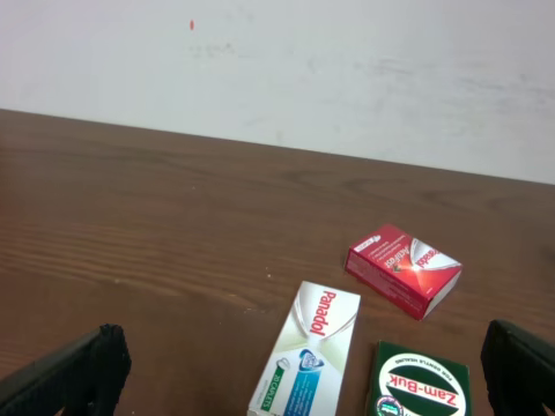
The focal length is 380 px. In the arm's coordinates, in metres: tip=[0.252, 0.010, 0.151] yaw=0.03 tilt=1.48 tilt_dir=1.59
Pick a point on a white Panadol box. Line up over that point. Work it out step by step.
White Panadol box: pixel (297, 392)
Where the gripper would land: below the image
Gap right in the image ≈ 0.020 m
Gap up in the image ≈ 0.074 m
Image right, in the arm's axes = (cos(yaw), sin(yaw)) = (cos(0.03), sin(0.03)) = (1.000, 0.030)
Image up, in the arm's axes = (-sin(yaw), cos(yaw)) = (-0.030, 1.000)
Move = gap right × image right + gap up × image up = 0.020 × (1.000, 0.030) + 0.074 × (-0.030, 1.000) = (0.018, 0.075) m
Goal = tip + move = (0.252, 0.010) + (0.018, 0.075) = (0.270, 0.085) m
Length of the move = √(0.018² + 0.075²) = 0.077 m
Already lined up (within 0.02 m)? 0.077 ≥ 0.02, so no
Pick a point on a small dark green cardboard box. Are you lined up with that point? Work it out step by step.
Small dark green cardboard box: pixel (417, 380)
Where the gripper would land: below the image
Gap right in the image ≈ 0.101 m
Gap up in the image ≈ 0.090 m
Image right, in the arm's axes = (cos(yaw), sin(yaw)) = (cos(0.03), sin(0.03)) = (1.000, 0.030)
Image up, in the arm's axes = (-sin(yaw), cos(yaw)) = (-0.030, 1.000)
Move = gap right × image right + gap up × image up = 0.101 × (1.000, 0.030) + 0.090 × (-0.030, 1.000) = (0.098, 0.093) m
Goal = tip + move = (0.252, 0.010) + (0.098, 0.093) = (0.350, 0.103) m
Length of the move = √(0.098² + 0.093²) = 0.135 m
Lined up (within 0.02 m)? 0.135 ≥ 0.02, so no
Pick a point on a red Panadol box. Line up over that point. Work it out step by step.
Red Panadol box: pixel (392, 261)
Where the gripper would land: below the image
Gap right in the image ≈ 0.107 m
Gap up in the image ≈ 0.206 m
Image right, in the arm's axes = (cos(yaw), sin(yaw)) = (cos(0.03), sin(0.03)) = (1.000, 0.030)
Image up, in the arm's axes = (-sin(yaw), cos(yaw)) = (-0.030, 1.000)
Move = gap right × image right + gap up × image up = 0.107 × (1.000, 0.030) + 0.206 × (-0.030, 1.000) = (0.101, 0.209) m
Goal = tip + move = (0.252, 0.010) + (0.101, 0.209) = (0.353, 0.219) m
Length of the move = √(0.101² + 0.209²) = 0.232 m
Already lined up (within 0.02 m)? 0.232 ≥ 0.02, so no
